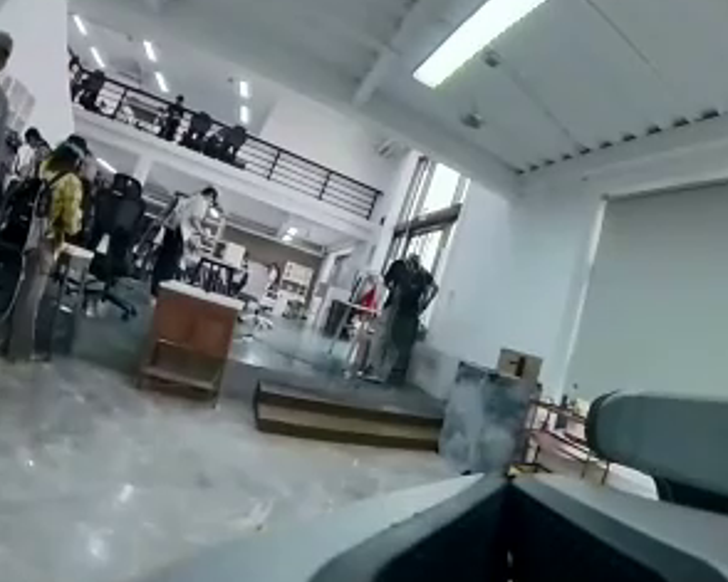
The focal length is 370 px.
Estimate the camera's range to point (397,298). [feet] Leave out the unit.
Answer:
13.4
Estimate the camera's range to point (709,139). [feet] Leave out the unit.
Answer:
5.5
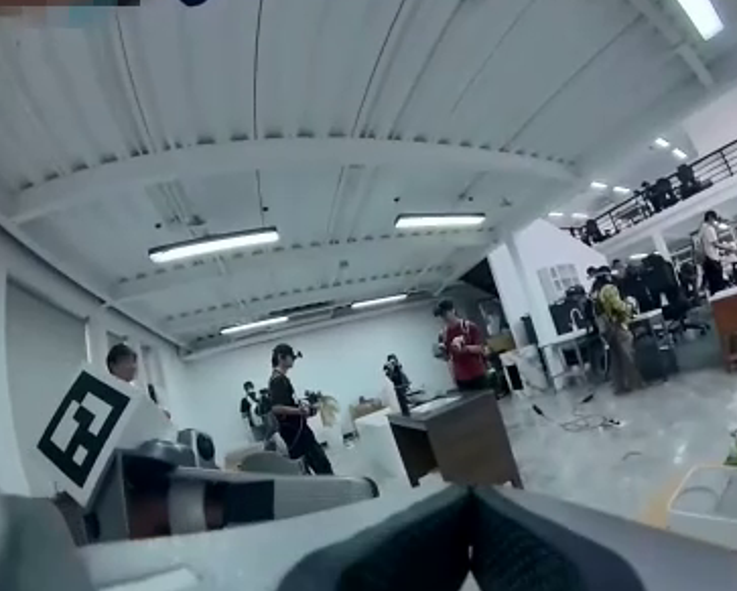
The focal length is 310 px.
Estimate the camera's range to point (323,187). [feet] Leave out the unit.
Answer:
10.1
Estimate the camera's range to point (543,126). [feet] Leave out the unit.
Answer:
8.4
